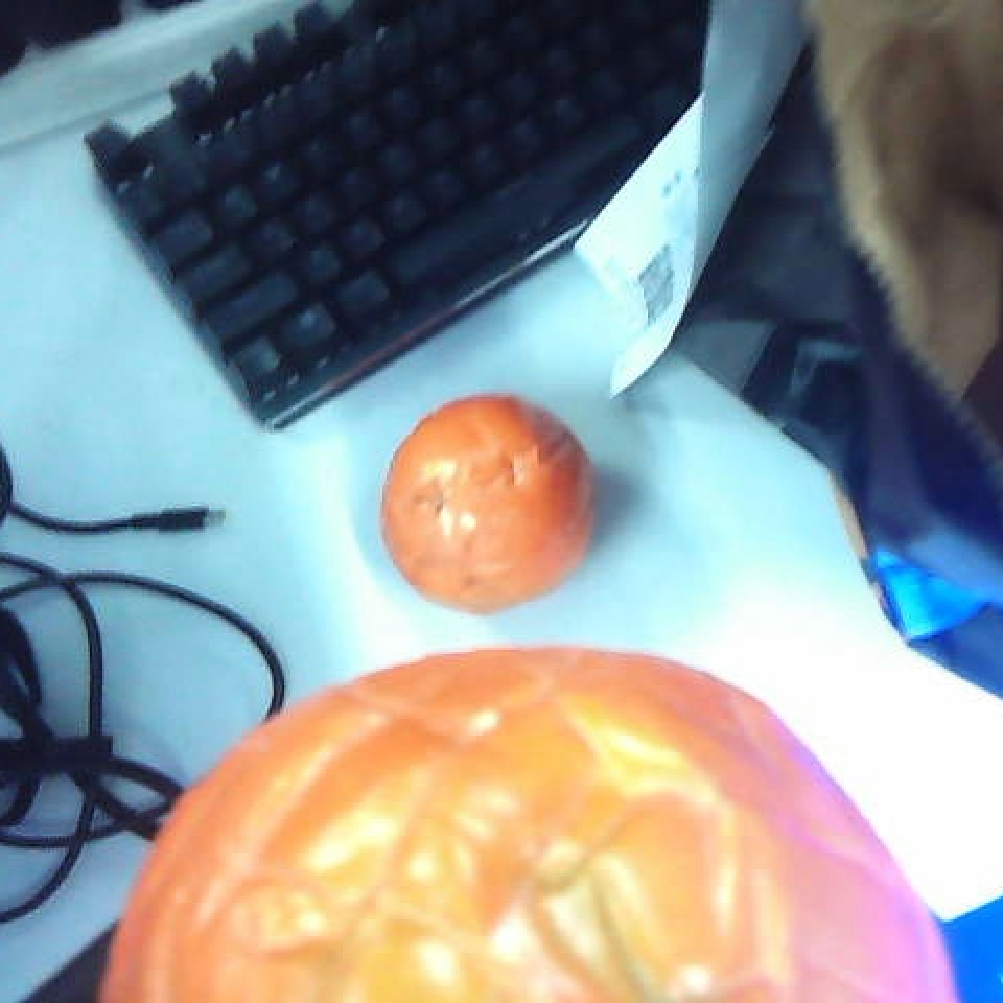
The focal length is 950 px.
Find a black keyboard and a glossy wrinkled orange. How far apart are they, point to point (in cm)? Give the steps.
Black keyboard: pixel (356, 176), depth ≈ 37.8 cm
Glossy wrinkled orange: pixel (487, 496), depth ≈ 31.1 cm
Offset across the image ≈ 14.2 cm
Depth offset = 37.8 − 31.1 = 6.7 cm
Distance = √(offset across the image² + depth offset²) = √(14.2² + 6.7²) = 15.7 cm
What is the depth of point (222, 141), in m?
0.382
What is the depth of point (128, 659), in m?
0.367
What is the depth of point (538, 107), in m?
0.386
